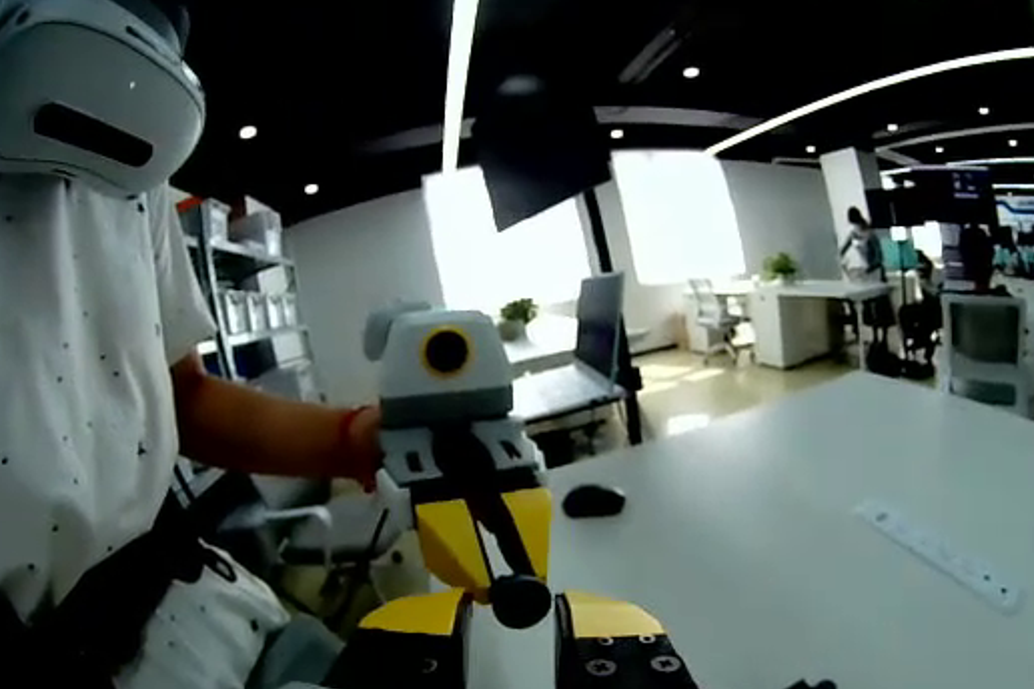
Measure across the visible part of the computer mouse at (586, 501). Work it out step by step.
True span ≈ 9.3 cm
Endpoints: (564, 501), (624, 501)
Span in the image = 624 - 564 = 60 px
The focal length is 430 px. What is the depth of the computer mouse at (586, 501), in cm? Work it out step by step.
Depth = focal length · true span / span in the image = 430 · 9.3 / 60 = 66.7 cm
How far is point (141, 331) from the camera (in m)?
0.181
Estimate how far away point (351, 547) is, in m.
1.272
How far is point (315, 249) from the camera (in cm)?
395.1
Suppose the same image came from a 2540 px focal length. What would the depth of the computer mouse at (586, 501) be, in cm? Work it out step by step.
Depth = focal length · true span / span in the image = 2540 · 9.3 / 60 = 393.7 cm
